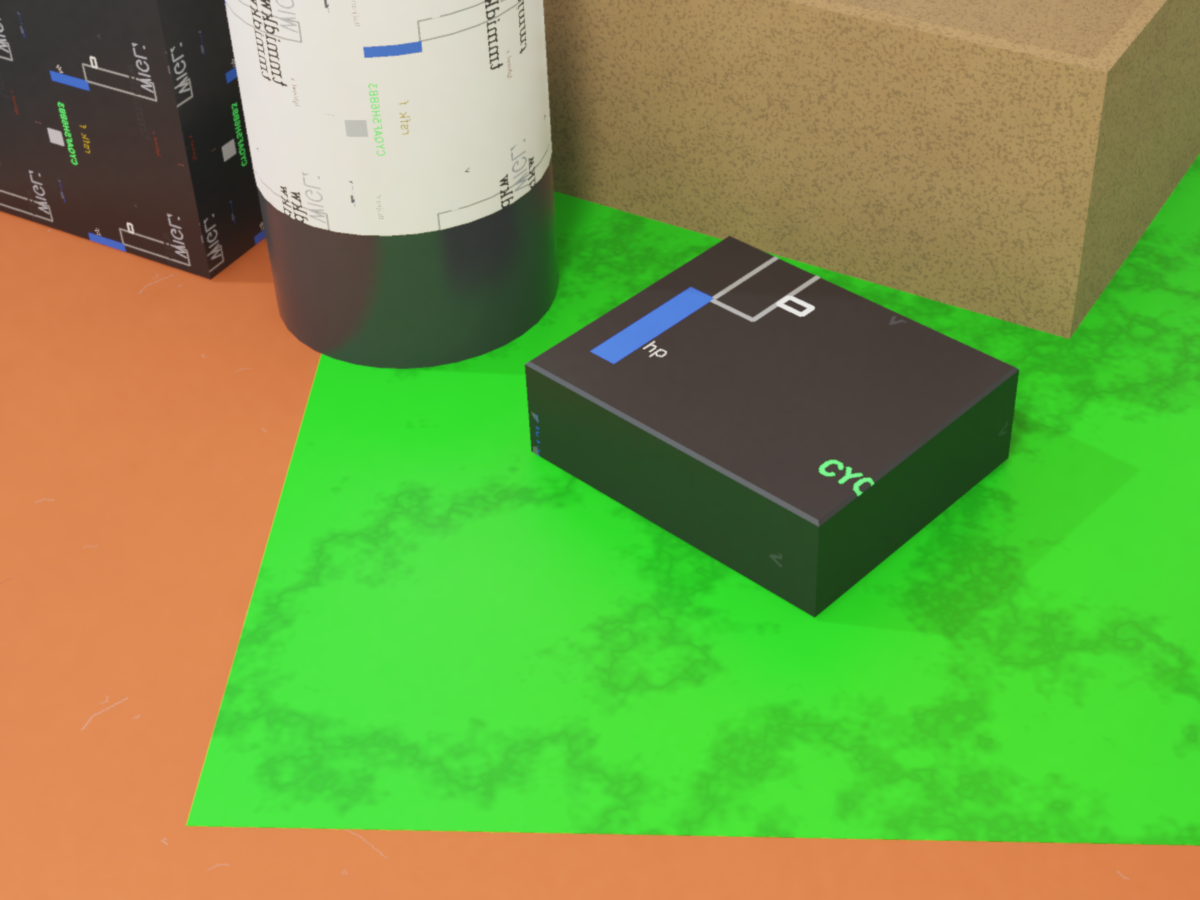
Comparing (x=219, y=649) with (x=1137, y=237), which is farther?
(x=1137, y=237)

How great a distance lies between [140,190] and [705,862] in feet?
0.845

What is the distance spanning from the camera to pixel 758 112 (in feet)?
1.640

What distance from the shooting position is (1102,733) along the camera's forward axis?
1.258 ft

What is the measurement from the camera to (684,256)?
525 mm

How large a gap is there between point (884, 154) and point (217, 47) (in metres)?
0.174

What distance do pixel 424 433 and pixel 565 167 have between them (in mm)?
115

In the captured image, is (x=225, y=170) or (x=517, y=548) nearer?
(x=517, y=548)

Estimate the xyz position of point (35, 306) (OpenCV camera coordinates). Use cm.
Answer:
(-15.2, -3.9, 51.8)

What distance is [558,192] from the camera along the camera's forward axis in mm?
553

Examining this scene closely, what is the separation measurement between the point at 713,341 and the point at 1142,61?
12.8cm

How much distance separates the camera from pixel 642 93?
0.517 m

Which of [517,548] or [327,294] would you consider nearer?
[517,548]

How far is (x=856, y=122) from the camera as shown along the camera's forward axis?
48.6 centimetres

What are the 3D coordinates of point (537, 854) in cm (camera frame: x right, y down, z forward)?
(-1.2, 7.7, 36.5)

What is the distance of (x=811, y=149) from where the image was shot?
0.498m

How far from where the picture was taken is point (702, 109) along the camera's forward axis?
509mm

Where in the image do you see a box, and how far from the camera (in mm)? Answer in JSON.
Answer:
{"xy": [772, 419], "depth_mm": 422}
